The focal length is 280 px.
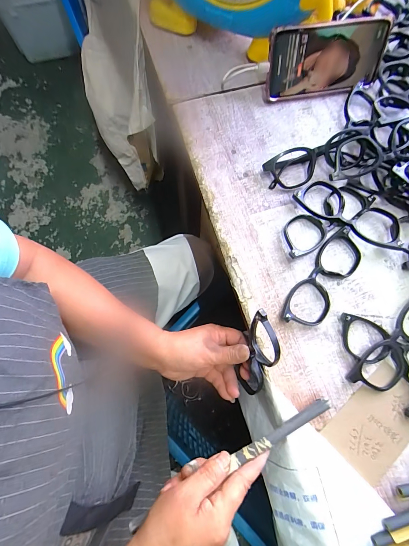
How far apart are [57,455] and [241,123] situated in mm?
417

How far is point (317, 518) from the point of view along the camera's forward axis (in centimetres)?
27.5

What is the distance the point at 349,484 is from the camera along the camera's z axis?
28.2 centimetres

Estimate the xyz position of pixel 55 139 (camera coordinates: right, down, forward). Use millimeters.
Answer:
(-635, -569, 1176)

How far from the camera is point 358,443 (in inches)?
11.60

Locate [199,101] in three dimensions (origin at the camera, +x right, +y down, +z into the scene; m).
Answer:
(-0.007, -0.241, 0.388)

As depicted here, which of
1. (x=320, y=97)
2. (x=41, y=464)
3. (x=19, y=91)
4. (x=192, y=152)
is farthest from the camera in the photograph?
(x=19, y=91)

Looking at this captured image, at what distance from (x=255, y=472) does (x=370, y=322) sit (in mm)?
208

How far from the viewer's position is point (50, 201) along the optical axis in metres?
1.128

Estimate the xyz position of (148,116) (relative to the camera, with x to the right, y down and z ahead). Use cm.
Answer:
(-9.7, -27.1, 48.0)

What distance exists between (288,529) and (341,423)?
4.93 inches

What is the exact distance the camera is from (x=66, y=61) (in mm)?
1286

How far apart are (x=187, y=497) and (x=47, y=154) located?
1.340 m

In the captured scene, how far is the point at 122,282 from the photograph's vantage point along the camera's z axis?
457 millimetres

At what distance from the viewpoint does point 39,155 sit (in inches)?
46.35

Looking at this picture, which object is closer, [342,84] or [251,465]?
[251,465]

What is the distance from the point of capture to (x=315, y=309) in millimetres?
328

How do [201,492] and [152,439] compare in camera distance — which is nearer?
[201,492]

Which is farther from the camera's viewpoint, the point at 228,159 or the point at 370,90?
the point at 370,90

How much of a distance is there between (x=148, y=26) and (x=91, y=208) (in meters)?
0.796

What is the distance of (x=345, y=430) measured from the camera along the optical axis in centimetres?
29.7

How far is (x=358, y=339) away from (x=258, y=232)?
0.173 meters

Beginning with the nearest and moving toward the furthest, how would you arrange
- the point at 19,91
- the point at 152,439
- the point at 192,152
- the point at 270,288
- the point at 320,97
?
the point at 270,288, the point at 192,152, the point at 320,97, the point at 152,439, the point at 19,91
